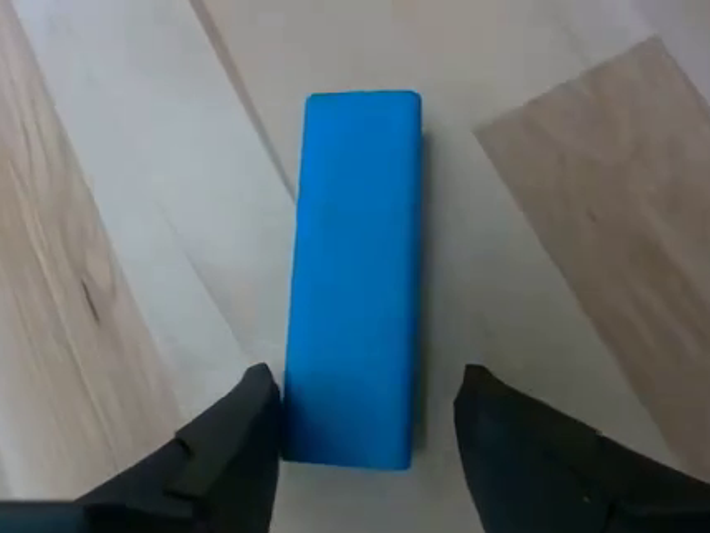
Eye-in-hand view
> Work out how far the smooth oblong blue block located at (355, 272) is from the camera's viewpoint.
104 mm
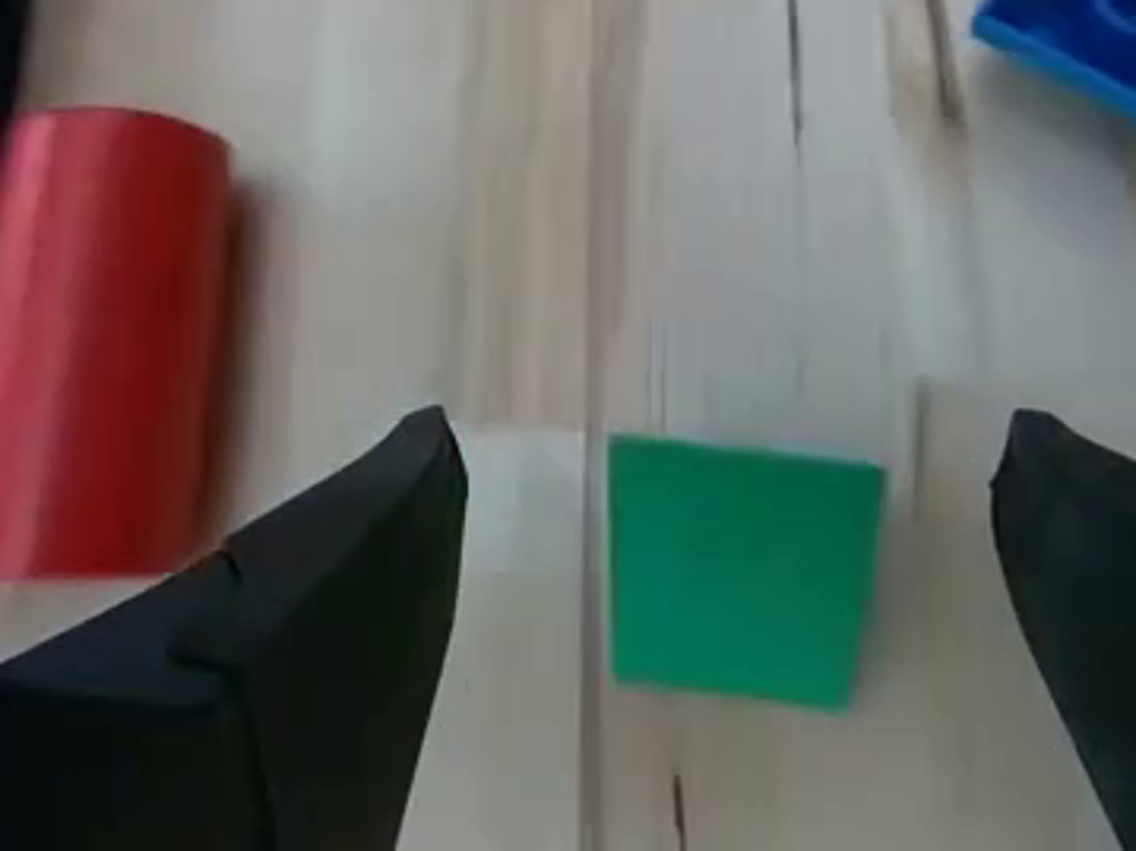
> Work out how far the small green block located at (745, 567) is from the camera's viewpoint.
117 mm
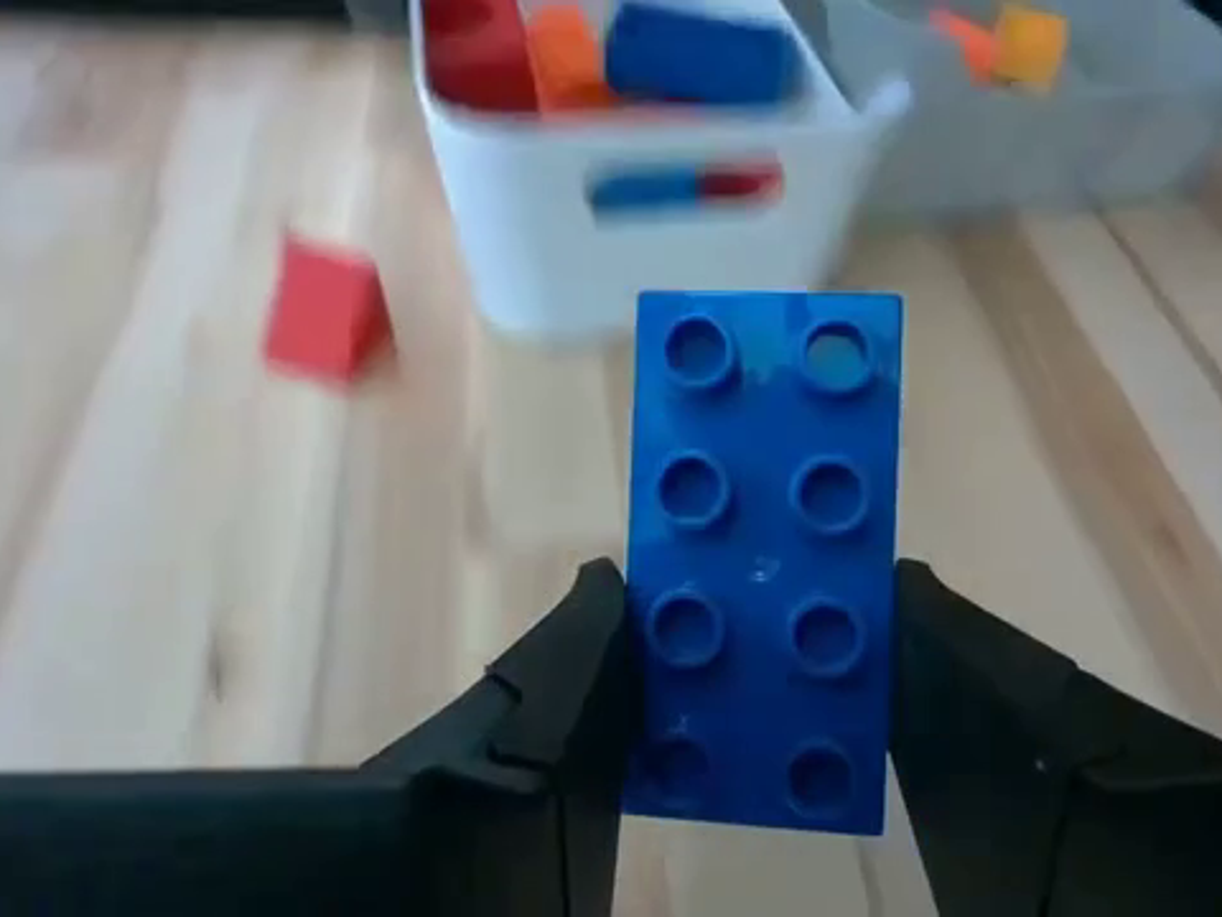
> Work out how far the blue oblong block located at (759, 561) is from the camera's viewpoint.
94 mm
